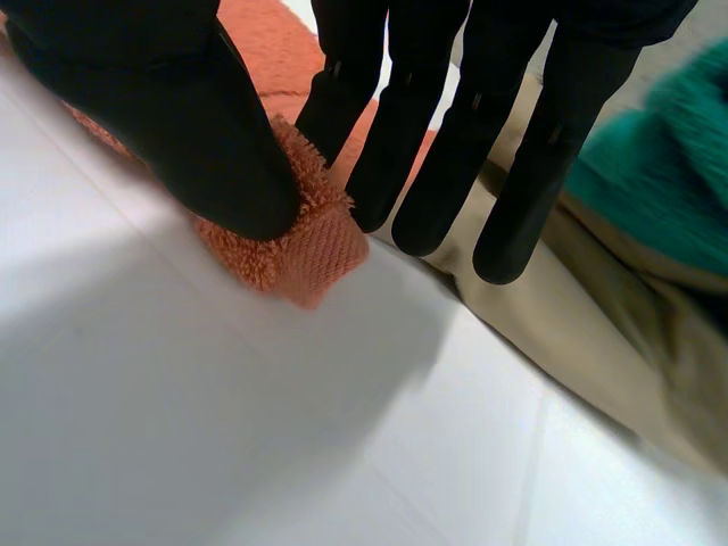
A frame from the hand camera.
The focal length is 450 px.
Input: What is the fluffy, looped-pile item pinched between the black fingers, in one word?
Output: Towel
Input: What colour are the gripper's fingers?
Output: Black
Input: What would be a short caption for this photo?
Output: Robot hand gripping a cloth
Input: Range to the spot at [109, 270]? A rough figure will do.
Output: 11 cm
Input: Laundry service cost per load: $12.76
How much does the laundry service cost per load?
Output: $12.76
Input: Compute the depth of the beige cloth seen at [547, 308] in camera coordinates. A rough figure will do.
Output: 19 cm
